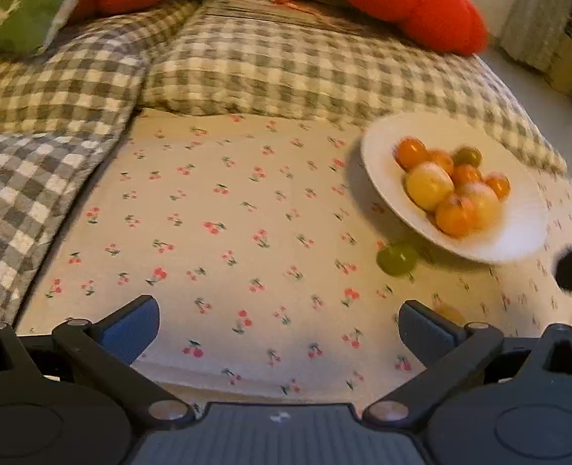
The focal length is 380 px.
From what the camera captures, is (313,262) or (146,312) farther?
(313,262)

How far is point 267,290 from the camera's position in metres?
0.286

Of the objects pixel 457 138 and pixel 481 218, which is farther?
pixel 457 138

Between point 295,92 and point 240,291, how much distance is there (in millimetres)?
242

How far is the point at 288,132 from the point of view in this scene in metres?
0.404

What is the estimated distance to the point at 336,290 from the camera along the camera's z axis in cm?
29.3

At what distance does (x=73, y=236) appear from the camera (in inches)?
11.35

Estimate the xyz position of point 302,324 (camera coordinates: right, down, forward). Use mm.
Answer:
(12, 68, 271)

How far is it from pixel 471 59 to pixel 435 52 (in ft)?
0.323

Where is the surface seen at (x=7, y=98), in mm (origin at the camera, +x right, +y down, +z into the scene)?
(-321, -150, 324)

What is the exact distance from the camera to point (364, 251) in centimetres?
32.3

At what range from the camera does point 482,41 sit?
19.77 inches

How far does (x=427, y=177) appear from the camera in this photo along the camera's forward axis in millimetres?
326

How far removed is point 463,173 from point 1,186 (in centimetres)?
43.4

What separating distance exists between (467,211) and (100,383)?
30.3 cm

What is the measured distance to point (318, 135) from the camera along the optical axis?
402mm

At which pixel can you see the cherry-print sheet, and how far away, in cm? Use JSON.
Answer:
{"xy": [200, 222], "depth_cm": 31.9}
